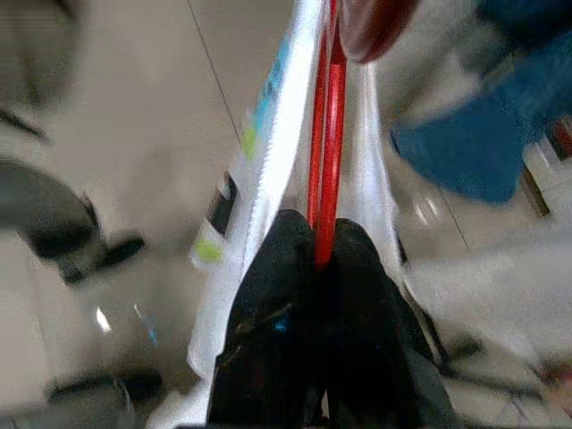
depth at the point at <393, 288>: 67 millimetres.
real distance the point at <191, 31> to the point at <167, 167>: 424 millimetres.
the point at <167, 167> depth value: 888 millimetres.
